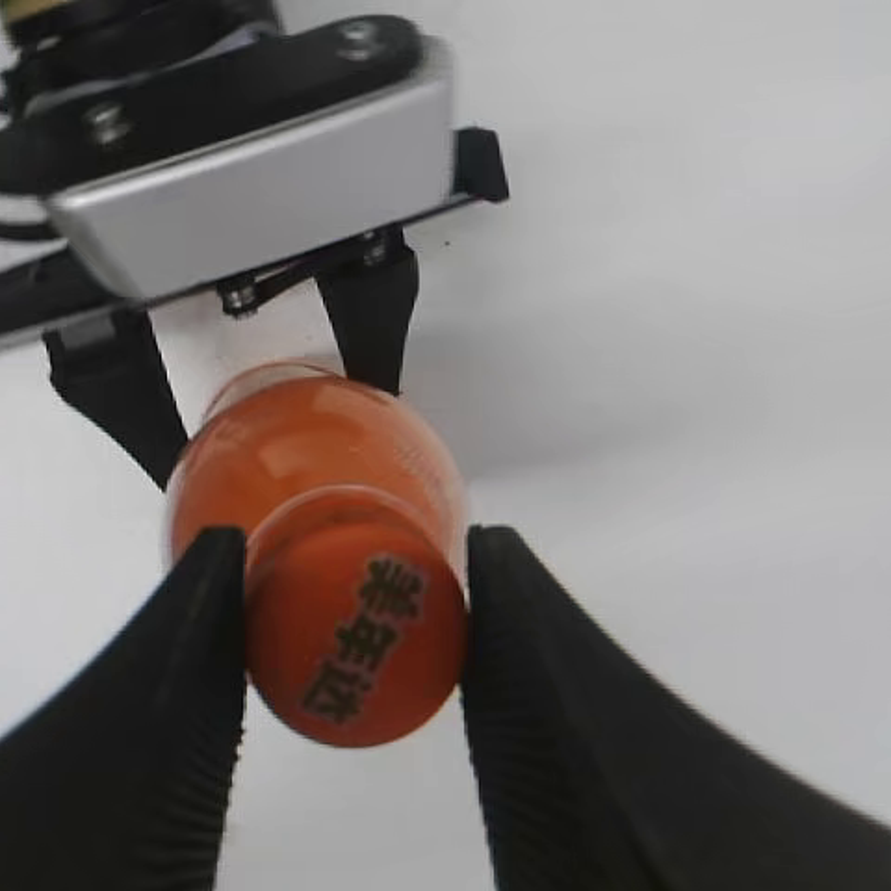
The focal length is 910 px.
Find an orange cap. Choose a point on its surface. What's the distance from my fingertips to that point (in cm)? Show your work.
Where the fingertips would meet: at (359, 602), depth: about 12.1 cm
Orange cap: at (357, 611), depth: about 10.9 cm
Ahead = object depth - fingertip depth = 10.9 - 12.1 = -1.2 cm
Right of the fingertips: about 0.0 cm
Down from the fingertips: about -0.1 cm
Straight-line distance = sqrt(ahead^2 + right^2 + down^2) = sqrt((-1.2)^2 + 0.0^2 + (-0.1)^2) = 1.2 cm
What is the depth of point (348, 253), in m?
0.233
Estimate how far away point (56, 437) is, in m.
0.339
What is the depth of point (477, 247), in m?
0.359
